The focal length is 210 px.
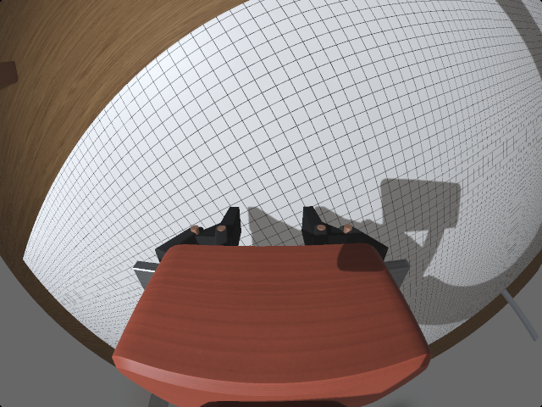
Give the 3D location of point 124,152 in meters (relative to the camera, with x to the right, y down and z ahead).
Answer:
(-0.110, -0.039, 0.129)

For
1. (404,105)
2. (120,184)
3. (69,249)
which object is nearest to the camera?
(404,105)

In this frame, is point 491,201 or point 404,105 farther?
point 491,201

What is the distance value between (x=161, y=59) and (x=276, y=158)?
10.4 centimetres

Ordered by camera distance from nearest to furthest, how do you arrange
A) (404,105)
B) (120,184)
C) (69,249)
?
(404,105) → (120,184) → (69,249)

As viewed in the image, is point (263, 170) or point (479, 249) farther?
point (479, 249)

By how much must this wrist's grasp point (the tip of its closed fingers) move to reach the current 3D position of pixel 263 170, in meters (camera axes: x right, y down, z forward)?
(-0.005, -0.032, 0.000)

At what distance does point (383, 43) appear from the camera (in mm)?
97

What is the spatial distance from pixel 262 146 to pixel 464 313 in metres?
0.540

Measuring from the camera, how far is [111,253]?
6.90 inches

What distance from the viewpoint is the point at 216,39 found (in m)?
0.098

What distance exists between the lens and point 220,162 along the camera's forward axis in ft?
0.444

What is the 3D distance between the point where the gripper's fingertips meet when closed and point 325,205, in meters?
0.043

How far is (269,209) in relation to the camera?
0.499ft

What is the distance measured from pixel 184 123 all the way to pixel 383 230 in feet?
0.576

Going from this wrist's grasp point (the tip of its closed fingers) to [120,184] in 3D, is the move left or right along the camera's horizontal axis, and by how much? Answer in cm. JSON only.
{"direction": "left", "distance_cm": 12.3}

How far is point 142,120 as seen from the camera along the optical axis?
120 millimetres

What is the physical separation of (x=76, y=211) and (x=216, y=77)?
0.193 metres

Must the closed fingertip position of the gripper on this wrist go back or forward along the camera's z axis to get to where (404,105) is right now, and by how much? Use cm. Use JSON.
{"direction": "back", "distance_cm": 2.3}

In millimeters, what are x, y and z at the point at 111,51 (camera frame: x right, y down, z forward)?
(-640, -609, 507)

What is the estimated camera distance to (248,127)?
0.411 feet

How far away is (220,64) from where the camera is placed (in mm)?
106

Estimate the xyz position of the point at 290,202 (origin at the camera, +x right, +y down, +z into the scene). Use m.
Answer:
(0.014, -0.001, 0.149)

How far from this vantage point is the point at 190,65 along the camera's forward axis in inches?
4.15

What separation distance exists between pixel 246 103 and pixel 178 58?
0.056m

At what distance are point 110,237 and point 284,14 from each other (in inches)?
9.34
